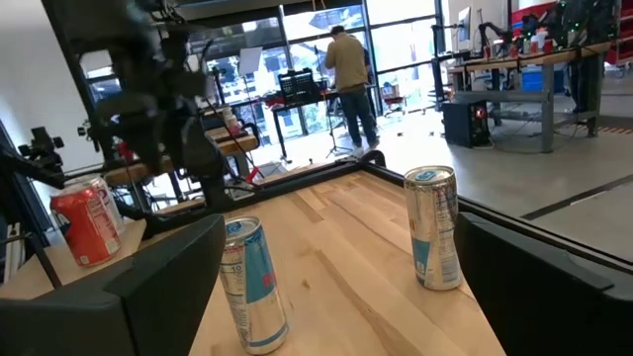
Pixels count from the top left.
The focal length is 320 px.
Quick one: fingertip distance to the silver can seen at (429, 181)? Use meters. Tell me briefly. About 0.241 m straight-line.
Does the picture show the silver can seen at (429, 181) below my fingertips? No.
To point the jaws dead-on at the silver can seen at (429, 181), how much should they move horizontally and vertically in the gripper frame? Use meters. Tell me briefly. You'd move 0.104 m right and 0.061 m down.
